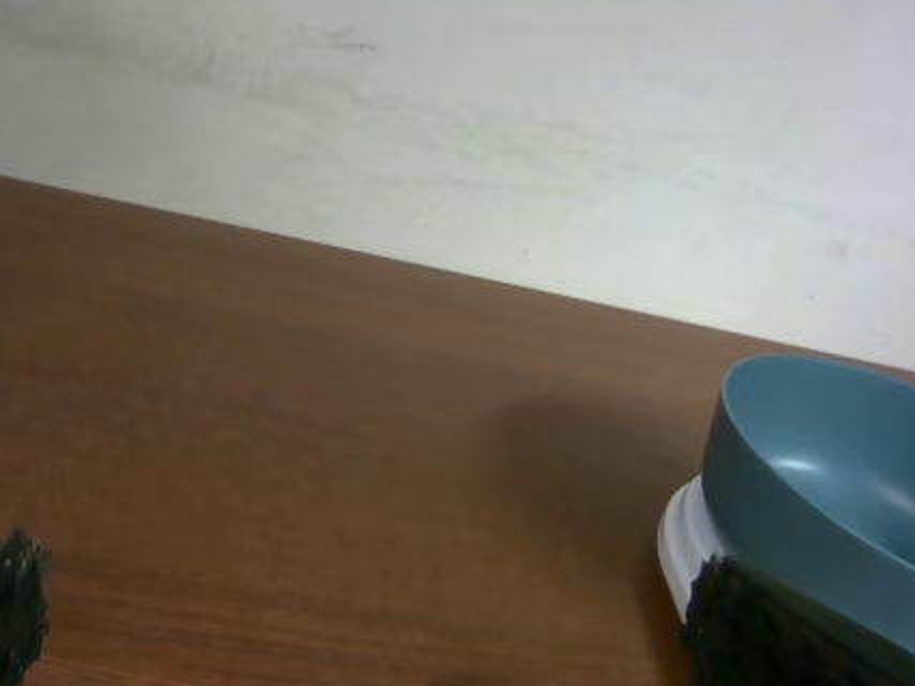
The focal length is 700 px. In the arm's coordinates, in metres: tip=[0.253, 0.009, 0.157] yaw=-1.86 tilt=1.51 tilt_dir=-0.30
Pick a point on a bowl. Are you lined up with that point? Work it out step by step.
Bowl: pixel (883, 500)
Going straight down, the gripper lands: below the picture
Offset right in the picture ≈ 0.297 m
Offset up in the picture ≈ 0.211 m
Picture right, in the arm's axes = (cos(yaw), sin(yaw)) = (cos(-1.86), sin(-1.86)) = (-0.285, -0.958)
Picture up, in the arm's axes = (-sin(yaw), cos(yaw)) = (0.958, -0.285)
Move = offset right · picture right + offset up · picture up = 0.297 · (-0.285, -0.958) + 0.211 · (0.958, -0.285) = (0.117, -0.345) m
Target = tip + move = (0.253, 0.009) + (0.117, -0.345) = (0.370, -0.336) m
Distance to move = √(0.117² + (-0.345)²) = 0.364 m
Lined up (within 0.02 m)? 0.364 ≥ 0.02, so no
